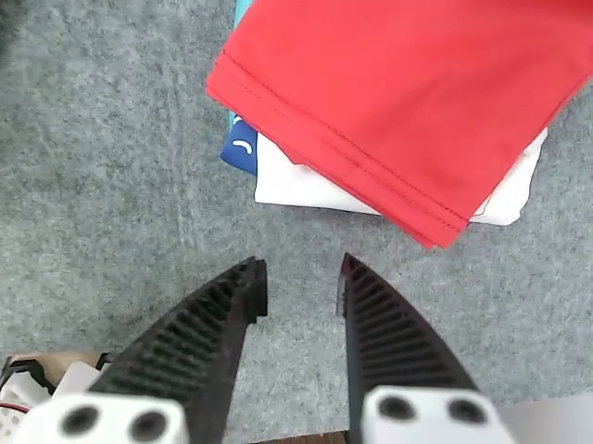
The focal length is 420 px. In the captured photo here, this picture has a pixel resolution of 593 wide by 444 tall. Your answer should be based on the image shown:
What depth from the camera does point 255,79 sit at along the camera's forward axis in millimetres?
201

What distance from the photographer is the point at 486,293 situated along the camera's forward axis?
313mm

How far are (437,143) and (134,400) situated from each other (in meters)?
0.17

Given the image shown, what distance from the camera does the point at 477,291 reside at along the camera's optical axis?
311mm

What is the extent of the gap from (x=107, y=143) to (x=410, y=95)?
0.17 m

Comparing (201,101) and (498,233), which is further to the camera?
(498,233)

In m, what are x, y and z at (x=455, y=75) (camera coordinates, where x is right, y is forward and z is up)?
(0.077, 0.198, 0.066)

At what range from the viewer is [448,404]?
0.07 metres

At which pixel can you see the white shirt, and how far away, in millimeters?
(306, 183), 228 millimeters

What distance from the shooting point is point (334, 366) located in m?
0.31

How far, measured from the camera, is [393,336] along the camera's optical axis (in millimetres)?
98

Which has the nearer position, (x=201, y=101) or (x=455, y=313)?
(x=201, y=101)

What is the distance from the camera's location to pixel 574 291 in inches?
12.80

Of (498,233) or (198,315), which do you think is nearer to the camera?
(198,315)

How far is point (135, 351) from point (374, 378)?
51 mm

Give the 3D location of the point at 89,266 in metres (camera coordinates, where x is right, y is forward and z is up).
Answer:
(-0.124, 0.260, -0.031)

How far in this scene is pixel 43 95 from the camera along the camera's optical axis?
0.767 ft

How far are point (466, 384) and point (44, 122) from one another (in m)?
0.25
